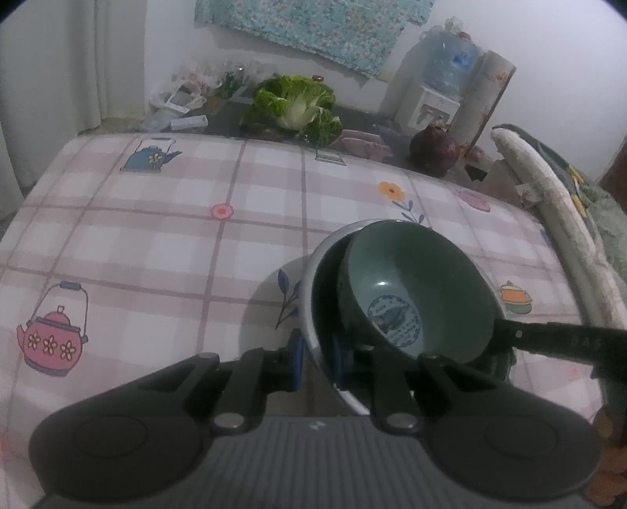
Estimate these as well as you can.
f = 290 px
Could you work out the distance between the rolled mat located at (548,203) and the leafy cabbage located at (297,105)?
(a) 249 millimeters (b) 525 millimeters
(b)
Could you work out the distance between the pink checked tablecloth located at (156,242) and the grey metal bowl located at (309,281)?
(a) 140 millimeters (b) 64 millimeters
(a)
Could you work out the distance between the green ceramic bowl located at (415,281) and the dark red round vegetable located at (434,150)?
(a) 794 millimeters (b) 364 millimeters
(b)
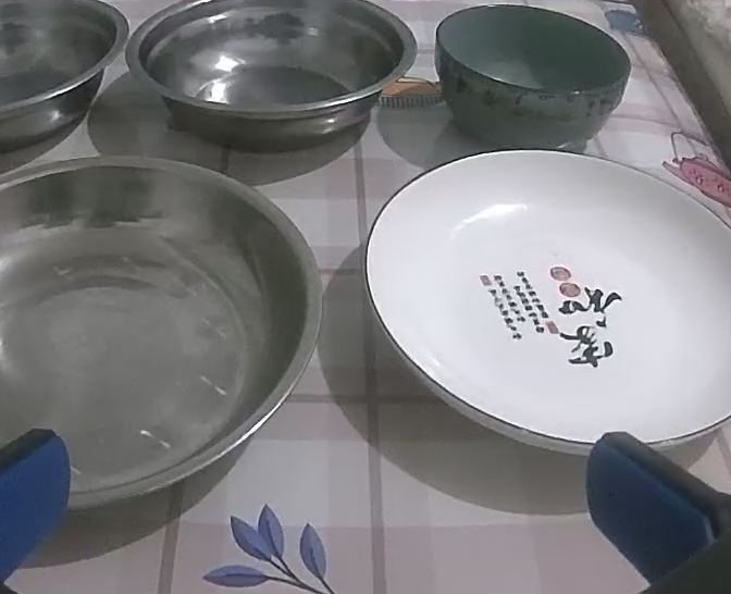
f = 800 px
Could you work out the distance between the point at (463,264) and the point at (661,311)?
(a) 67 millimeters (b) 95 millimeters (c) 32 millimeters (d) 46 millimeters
(b)
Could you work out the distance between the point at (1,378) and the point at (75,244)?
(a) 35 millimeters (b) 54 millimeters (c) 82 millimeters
(c)
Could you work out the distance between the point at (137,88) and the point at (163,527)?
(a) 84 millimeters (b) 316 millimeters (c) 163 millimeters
(b)
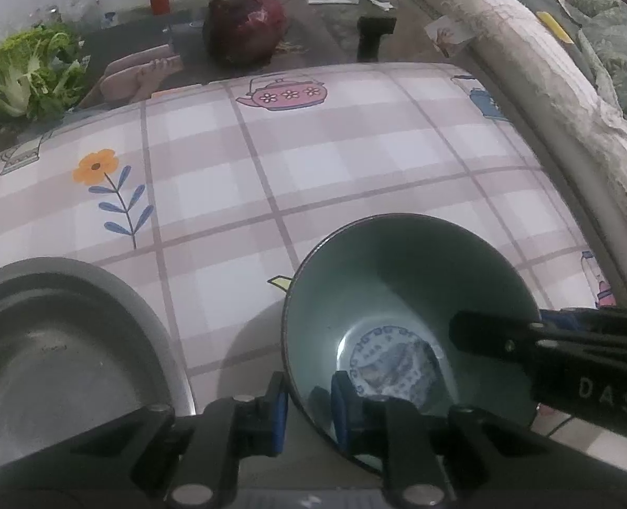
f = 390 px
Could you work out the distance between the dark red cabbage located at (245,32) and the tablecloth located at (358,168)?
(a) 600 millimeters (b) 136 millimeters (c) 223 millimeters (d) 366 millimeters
(c)
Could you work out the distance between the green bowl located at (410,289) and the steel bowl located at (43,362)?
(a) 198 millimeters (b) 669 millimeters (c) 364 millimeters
(a)
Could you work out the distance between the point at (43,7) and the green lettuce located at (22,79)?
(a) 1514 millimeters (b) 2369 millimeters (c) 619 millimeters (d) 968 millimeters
(a)
